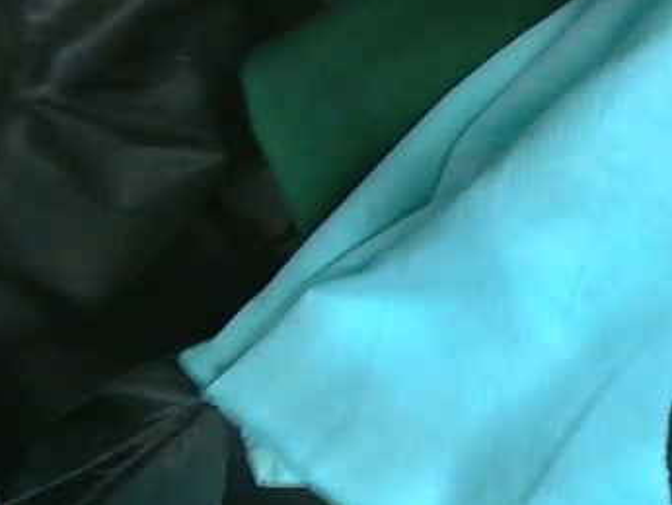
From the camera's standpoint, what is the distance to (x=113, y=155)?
224 millimetres

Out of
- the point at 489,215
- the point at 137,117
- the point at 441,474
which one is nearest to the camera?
the point at 489,215

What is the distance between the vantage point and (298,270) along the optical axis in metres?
0.210

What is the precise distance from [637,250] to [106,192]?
13.2cm

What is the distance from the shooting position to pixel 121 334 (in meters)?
0.221

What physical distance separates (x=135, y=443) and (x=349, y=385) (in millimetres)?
85

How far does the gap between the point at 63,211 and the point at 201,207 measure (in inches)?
1.43

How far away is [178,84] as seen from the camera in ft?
0.748

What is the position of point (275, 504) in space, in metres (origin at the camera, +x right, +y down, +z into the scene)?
(-0.016, 0.069, 0.231)

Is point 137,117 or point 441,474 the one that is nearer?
point 441,474

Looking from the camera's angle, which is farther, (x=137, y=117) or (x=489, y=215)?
(x=137, y=117)

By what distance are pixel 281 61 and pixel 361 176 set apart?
34 millimetres

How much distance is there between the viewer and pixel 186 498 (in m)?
0.129

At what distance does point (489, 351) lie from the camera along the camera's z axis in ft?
0.633

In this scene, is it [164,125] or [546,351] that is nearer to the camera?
[546,351]

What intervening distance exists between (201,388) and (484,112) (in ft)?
0.323

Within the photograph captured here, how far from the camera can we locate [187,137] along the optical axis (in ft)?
0.763

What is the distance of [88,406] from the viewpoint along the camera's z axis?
0.678 feet

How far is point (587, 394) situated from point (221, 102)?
123 millimetres

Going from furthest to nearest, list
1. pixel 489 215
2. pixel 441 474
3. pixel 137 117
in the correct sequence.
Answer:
1. pixel 137 117
2. pixel 441 474
3. pixel 489 215

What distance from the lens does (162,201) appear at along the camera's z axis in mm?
231

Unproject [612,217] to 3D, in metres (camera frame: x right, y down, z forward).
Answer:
(0.060, -0.008, 0.176)

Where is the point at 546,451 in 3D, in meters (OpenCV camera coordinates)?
(0.051, 0.048, 0.197)
